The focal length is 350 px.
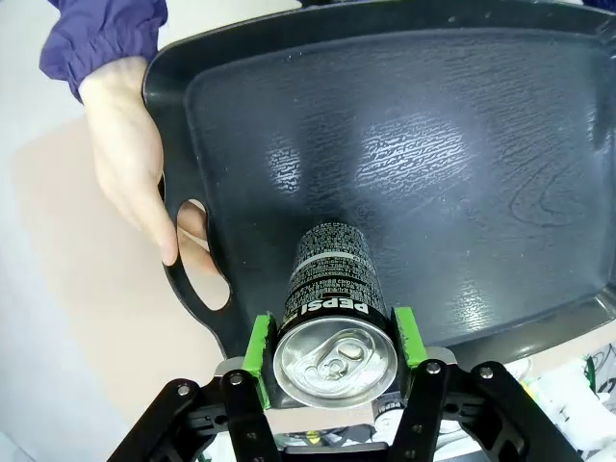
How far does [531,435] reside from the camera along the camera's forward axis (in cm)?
7.2

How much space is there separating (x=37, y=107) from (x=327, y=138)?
0.456 metres

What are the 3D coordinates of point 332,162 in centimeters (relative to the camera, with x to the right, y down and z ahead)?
(1.8, -5.3, 24.8)

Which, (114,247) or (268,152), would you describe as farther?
(114,247)

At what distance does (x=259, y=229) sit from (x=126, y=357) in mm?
431

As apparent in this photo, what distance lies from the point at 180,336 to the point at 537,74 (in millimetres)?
552

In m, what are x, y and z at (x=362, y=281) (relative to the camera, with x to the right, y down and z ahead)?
(0.026, 0.022, 0.164)

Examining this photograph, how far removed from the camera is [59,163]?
0.410 meters

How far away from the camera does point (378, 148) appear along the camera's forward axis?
243 mm

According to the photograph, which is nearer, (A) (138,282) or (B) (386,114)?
(B) (386,114)

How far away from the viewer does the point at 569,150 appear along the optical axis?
234 mm

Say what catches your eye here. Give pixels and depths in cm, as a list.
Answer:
- can (335, 313): 13.2 cm
- tray floor (433, 144): 24.0 cm

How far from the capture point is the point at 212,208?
0.862 feet

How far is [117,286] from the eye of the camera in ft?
1.551

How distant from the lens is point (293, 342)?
0.134m

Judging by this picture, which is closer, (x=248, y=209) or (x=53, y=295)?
(x=248, y=209)

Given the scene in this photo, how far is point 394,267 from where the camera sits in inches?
10.82

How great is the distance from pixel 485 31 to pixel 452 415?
253 mm
